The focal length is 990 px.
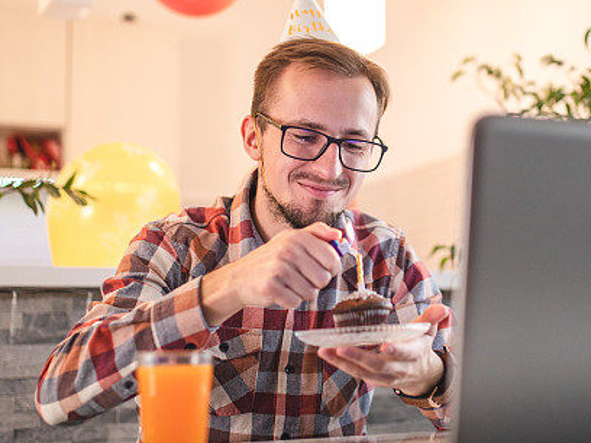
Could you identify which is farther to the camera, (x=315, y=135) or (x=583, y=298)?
(x=315, y=135)

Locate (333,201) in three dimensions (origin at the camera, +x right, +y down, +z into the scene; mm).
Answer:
(61, -31, 1551)

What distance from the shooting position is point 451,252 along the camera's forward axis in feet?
12.3

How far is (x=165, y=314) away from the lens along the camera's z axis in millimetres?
1191

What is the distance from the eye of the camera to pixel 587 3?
11.2 feet

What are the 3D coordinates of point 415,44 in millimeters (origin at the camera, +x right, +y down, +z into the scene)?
(559, -830, 4577)

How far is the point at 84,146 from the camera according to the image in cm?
499

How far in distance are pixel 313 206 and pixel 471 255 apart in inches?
35.2

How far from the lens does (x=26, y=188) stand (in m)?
2.38

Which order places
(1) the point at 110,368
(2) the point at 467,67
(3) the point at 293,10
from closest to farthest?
(1) the point at 110,368, (3) the point at 293,10, (2) the point at 467,67

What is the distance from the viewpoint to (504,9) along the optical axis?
3.87 m

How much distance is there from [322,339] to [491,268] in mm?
393

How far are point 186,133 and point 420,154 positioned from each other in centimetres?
154

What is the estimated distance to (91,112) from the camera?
5.00 meters

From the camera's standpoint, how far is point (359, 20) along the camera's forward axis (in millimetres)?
2897

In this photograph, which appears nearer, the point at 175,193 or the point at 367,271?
the point at 367,271

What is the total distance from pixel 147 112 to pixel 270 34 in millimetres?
941

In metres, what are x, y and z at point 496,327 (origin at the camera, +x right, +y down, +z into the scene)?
(0.14, 0.07, 0.66)

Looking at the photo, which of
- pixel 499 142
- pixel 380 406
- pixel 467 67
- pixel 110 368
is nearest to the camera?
pixel 499 142

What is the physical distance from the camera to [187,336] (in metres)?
1.19

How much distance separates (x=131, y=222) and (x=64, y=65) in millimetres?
2714

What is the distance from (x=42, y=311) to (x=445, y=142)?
7.89ft
